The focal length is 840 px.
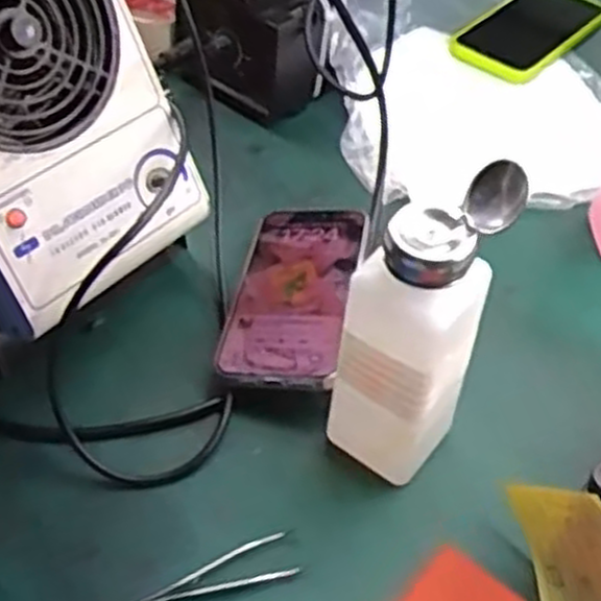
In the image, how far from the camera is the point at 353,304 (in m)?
0.40

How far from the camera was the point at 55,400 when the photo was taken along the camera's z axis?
497 mm

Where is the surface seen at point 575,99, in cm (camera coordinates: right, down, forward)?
(23.4, -17.1, 71.9)

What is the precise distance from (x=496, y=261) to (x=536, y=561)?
215 mm

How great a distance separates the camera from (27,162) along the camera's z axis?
0.44 metres

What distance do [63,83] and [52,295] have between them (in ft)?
0.39

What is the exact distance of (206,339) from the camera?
21.04 inches

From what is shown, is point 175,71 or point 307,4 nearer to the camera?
point 307,4

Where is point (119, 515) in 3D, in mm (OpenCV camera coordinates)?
(-98, 117, 453)

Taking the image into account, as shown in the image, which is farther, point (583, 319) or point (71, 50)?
point (583, 319)

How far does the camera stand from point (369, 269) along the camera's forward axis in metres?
0.39

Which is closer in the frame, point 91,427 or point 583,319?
point 91,427

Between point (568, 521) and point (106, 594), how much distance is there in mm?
232

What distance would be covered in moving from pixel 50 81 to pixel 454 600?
346 millimetres

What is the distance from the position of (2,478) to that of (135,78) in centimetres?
24.0

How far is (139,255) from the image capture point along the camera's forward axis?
499mm

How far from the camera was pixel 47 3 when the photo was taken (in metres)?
0.44

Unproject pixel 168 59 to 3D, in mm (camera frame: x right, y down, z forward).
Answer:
(-108, -197, 677)

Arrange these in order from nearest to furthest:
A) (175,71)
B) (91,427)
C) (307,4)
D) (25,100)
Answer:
(25,100)
(91,427)
(307,4)
(175,71)

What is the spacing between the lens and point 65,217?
45.7cm

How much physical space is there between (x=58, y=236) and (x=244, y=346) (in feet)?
0.42

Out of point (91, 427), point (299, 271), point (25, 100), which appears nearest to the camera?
point (25, 100)

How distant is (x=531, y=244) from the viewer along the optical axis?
60.0 centimetres
